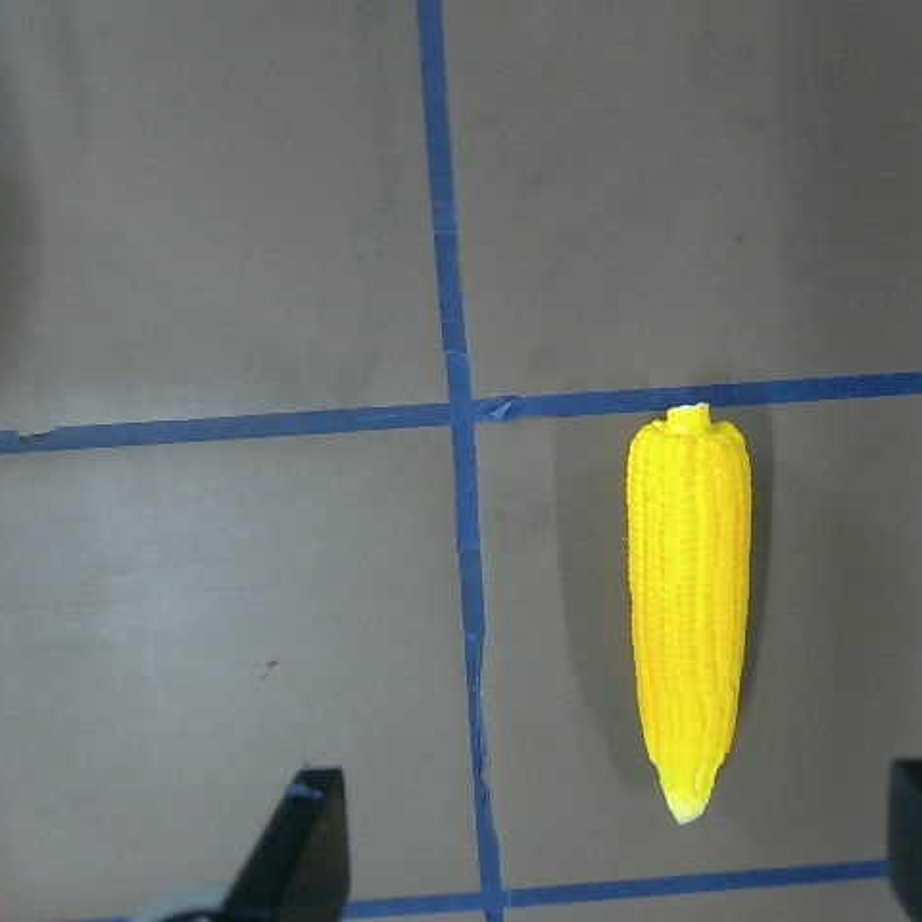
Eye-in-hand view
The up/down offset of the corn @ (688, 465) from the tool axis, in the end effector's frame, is 0.037 m up.
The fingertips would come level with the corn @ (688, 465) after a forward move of 0.194 m.
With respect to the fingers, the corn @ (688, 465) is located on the right.
